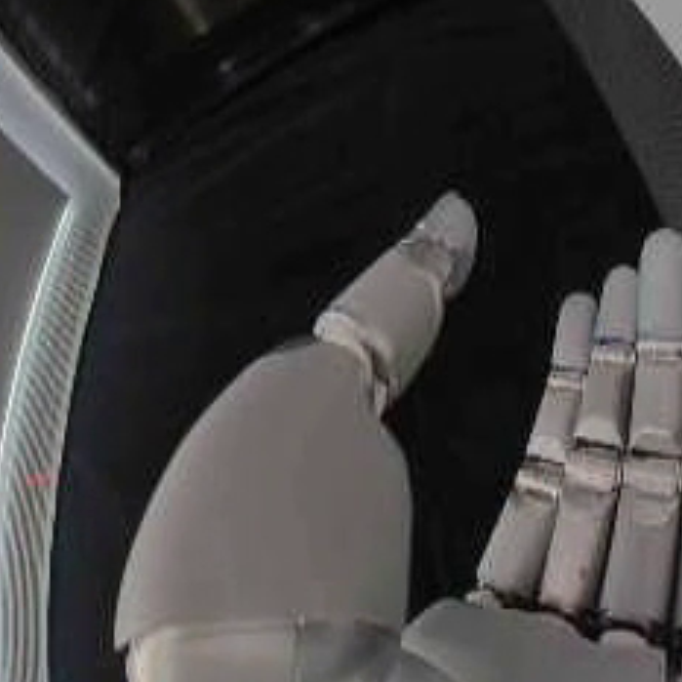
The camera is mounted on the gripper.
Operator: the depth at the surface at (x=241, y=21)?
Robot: About 146.7 centimetres
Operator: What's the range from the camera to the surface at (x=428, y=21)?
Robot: About 125.6 centimetres
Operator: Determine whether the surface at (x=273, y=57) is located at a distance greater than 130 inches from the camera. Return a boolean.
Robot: False
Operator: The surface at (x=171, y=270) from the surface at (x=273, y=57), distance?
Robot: About 83.7 centimetres
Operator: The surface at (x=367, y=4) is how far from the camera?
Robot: About 137.7 centimetres
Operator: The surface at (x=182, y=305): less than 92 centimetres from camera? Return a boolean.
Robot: False
